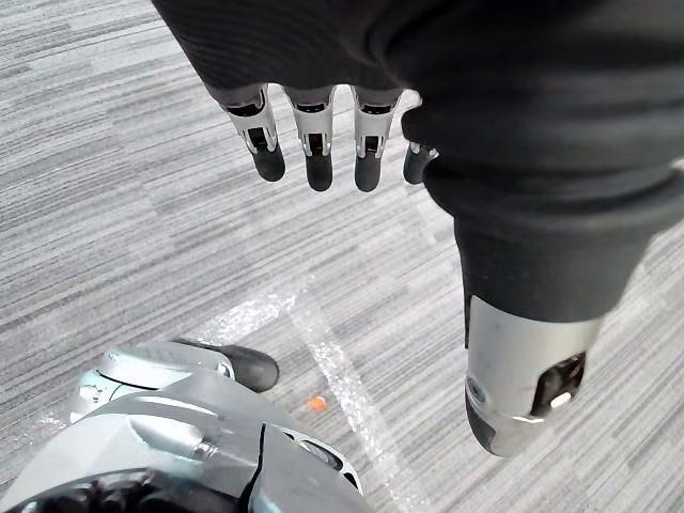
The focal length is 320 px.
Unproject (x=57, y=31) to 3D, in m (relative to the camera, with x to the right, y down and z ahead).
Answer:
(-0.524, -0.416, 0.559)

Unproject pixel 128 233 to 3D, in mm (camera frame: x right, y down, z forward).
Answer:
(-368, -53, 532)

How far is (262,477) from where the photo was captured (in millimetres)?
147

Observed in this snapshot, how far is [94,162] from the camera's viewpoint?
0.54 metres

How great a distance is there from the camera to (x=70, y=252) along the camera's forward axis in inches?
19.93

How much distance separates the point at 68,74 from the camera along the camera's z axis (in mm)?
553

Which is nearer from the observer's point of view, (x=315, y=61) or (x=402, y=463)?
(x=315, y=61)

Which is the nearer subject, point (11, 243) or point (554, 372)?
point (554, 372)

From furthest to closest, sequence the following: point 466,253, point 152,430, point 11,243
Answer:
point 11,243, point 152,430, point 466,253

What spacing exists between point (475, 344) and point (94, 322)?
0.60 meters

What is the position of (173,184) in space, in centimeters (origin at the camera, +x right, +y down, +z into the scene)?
(-31.0, -14.2, 56.3)

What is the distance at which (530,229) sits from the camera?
2.19 inches

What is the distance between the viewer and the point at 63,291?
1.624 feet

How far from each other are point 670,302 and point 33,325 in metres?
1.35

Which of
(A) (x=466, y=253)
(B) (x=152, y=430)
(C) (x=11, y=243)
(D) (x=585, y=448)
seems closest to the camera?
(A) (x=466, y=253)

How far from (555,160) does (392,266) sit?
0.59 meters

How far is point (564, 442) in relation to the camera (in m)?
0.66

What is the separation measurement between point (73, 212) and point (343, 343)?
1.631ft

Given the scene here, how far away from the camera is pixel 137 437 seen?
0.15 m

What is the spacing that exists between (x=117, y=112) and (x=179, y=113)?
100 mm

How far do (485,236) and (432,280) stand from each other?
2.017 feet

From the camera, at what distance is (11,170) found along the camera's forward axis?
0.51 metres
